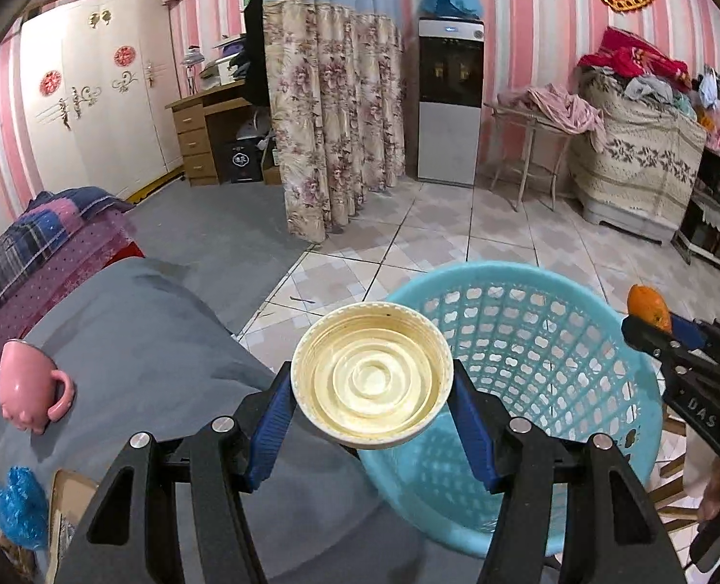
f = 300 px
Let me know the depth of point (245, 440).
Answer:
6.9 centimeters.
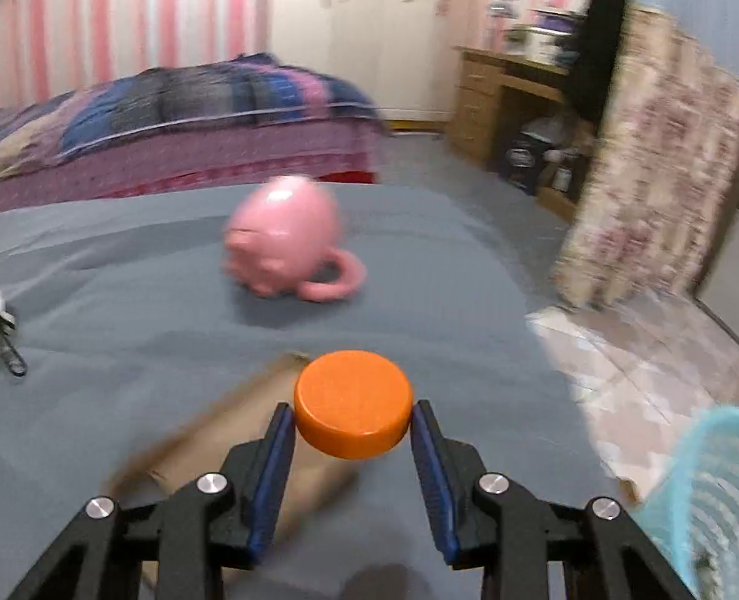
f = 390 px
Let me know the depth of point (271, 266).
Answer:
25.7 centimeters.
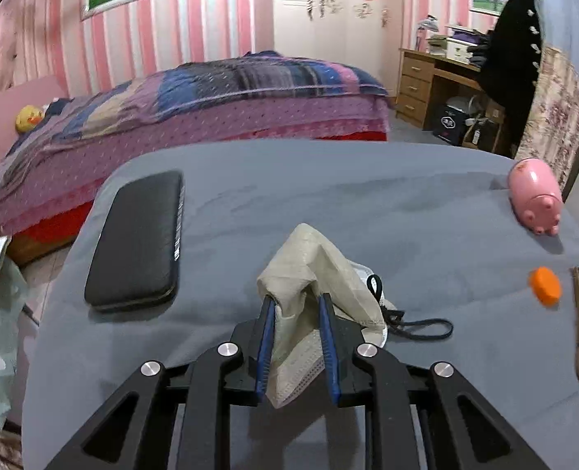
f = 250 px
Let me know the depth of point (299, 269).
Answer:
11.7 centimeters.
